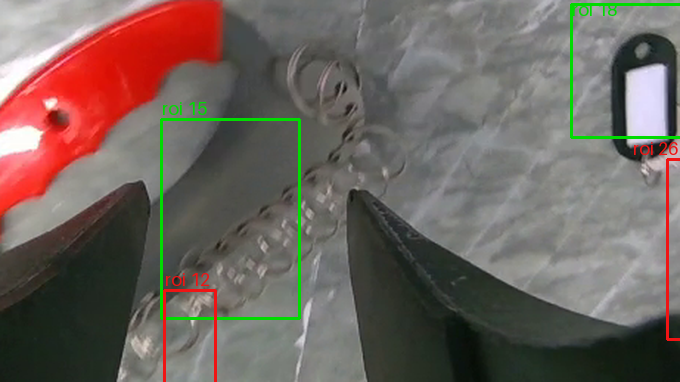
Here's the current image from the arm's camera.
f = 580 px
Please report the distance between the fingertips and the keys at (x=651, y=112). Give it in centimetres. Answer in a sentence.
The Euclidean distance from the gripper fingertips to the keys at (x=651, y=112) is 15.8 cm.

